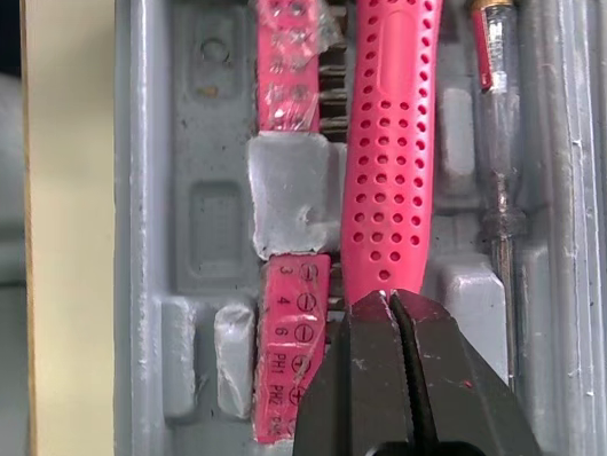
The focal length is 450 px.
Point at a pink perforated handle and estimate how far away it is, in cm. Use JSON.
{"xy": [388, 182], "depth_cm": 11.0}
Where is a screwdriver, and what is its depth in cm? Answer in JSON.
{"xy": [493, 9], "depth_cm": 12.1}
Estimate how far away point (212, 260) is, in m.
0.12
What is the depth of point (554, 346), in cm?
11.5
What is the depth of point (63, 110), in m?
0.14
